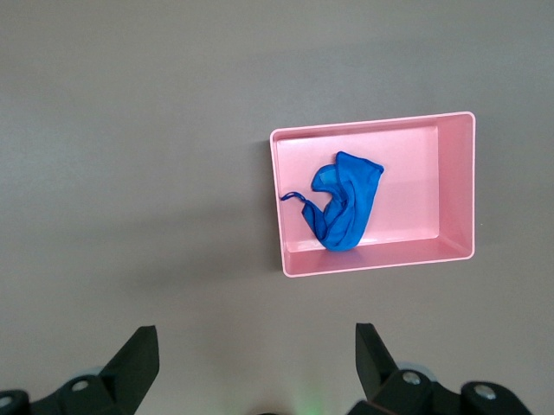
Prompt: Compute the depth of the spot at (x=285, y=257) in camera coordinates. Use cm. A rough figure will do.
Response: 58

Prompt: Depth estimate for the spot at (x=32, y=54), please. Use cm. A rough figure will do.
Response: 58

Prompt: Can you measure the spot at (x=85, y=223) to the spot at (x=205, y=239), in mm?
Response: 232

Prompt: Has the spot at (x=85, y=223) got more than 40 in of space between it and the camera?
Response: no

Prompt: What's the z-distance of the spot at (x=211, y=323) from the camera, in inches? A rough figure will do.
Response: 27

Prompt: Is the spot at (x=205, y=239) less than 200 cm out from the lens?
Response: yes

